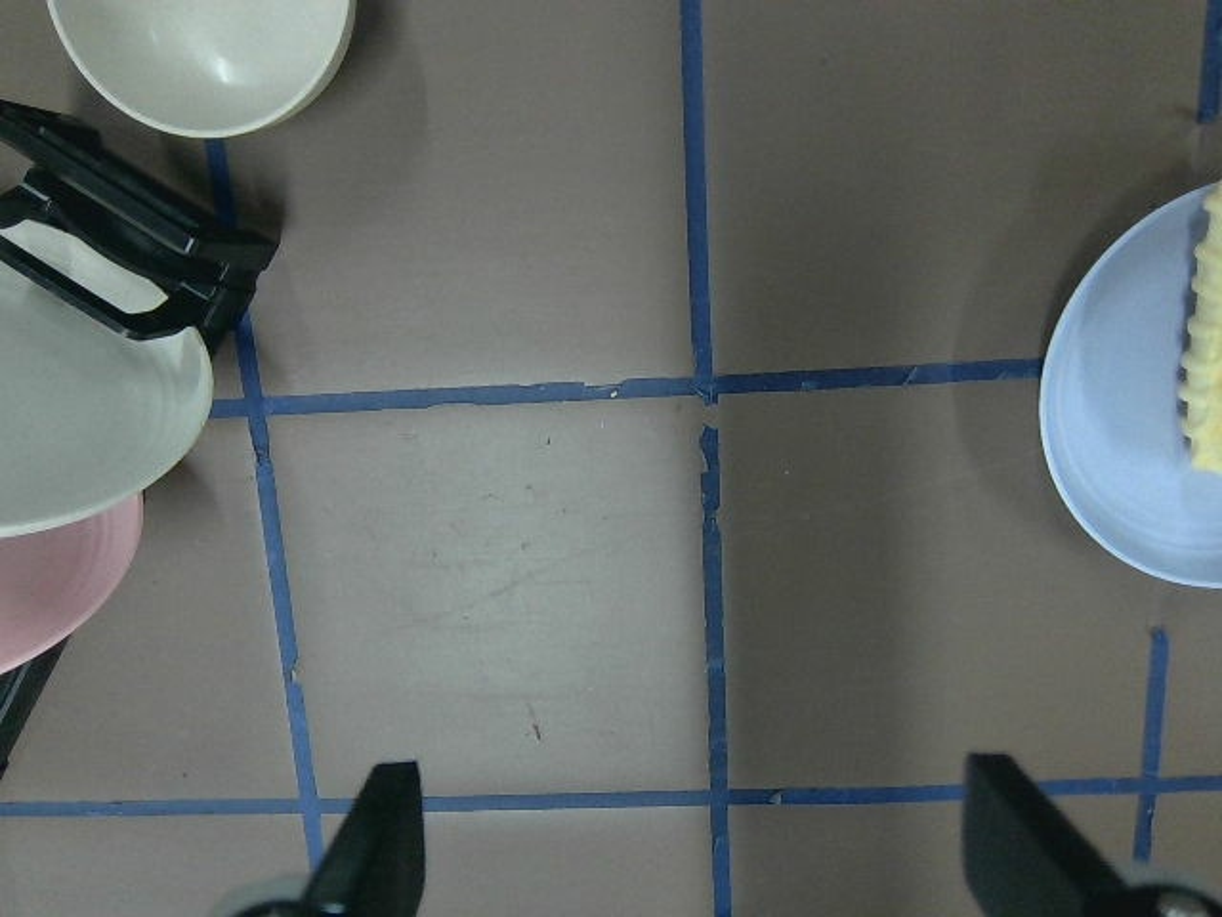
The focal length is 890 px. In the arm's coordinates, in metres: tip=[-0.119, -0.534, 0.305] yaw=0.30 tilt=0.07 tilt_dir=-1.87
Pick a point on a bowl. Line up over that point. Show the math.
Bowl: at (197, 67)
Where the gripper would land: (667, 468)
Gap right in the image ≈ -0.227 m
Gap up in the image ≈ 0.204 m
Image right, in the arm's axes = (cos(yaw), sin(yaw)) = (cos(0.30), sin(0.30)) = (0.955, 0.296)
Image up, in the arm's axes = (-sin(yaw), cos(yaw)) = (-0.296, 0.955)
Move = gap right * image right + gap up * image up = -0.227 * (0.955, 0.296) + 0.204 * (-0.296, 0.955) = (-0.277, 0.128) m
Target = tip + move = (-0.119, -0.534) + (-0.277, 0.128) = (-0.396, -0.406) m
Length of the move = sqrt((-0.277)^2 + 0.128^2) = 0.305 m
Already lined up (within 0.02 m)? 0.305 >= 0.02, so no
